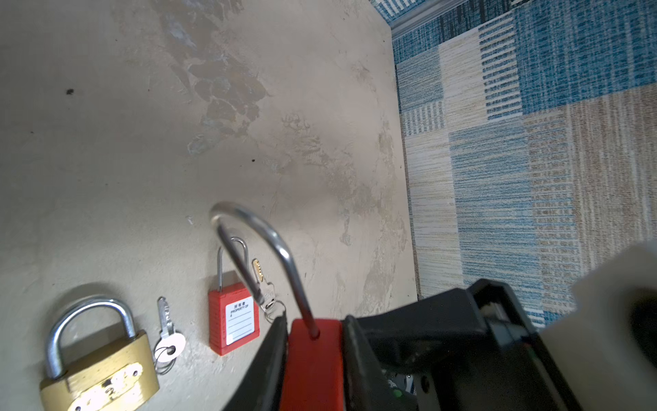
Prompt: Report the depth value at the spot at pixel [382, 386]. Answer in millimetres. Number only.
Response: 60

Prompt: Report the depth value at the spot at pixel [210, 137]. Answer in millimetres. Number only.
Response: 212

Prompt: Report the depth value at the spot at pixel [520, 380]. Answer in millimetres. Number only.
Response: 88

